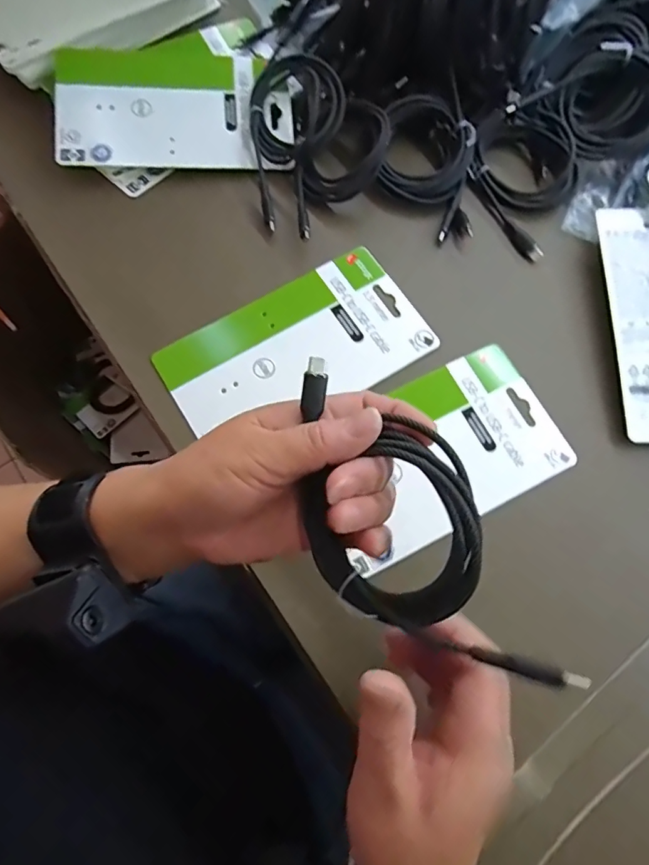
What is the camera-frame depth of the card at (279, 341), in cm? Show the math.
Opposite edges: (180, 413), (405, 295)
Real size across the line of sight: about 17.8 cm
Size in pixels = sqrt((405 - 180)^2 + (413 - 295)^2) = 254 px
Focal length: about 480 px
Depth = focal length * real size / size in pixels = 480 * 17.8 / 254 = 33.6 cm
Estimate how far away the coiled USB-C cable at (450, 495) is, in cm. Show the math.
Opposite edges: (310, 359), (586, 687)
Real size across the line of sight: about 18.2 cm
Size in pixels = sqrt((586 - 310)^2 + (687 - 359)^2) = 429 px
Depth = focal length * real size / size in pixels = 480 * 18.2 / 429 = 20.4 cm
